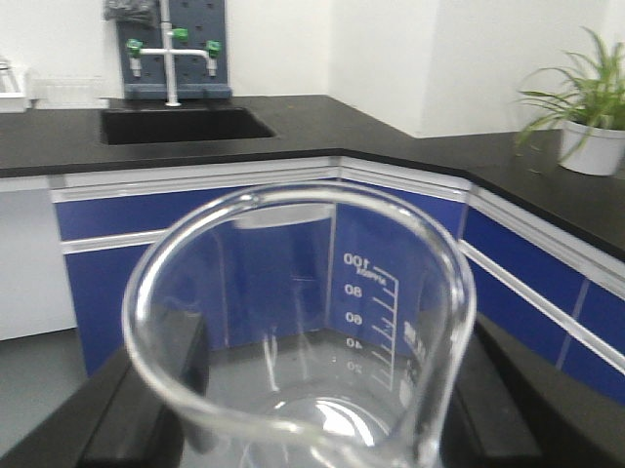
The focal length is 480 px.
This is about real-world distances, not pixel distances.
- est. distance the spot at pixel x=181, y=348 to the spot at pixel x=99, y=234: 1.3 m
- the spot at pixel x=596, y=133–the spot at pixel x=223, y=46 distance: 1.3 m
- closer to camera (the spot at pixel x=99, y=234 vs the spot at pixel x=181, y=348): The spot at pixel x=181, y=348
- distance from camera to the spot at pixel x=395, y=228: 0.1 m
- the spot at pixel x=96, y=204 to the spot at pixel x=395, y=228 straight line: 1.3 m
- estimated depth of the spot at pixel x=596, y=133: 1.3 m
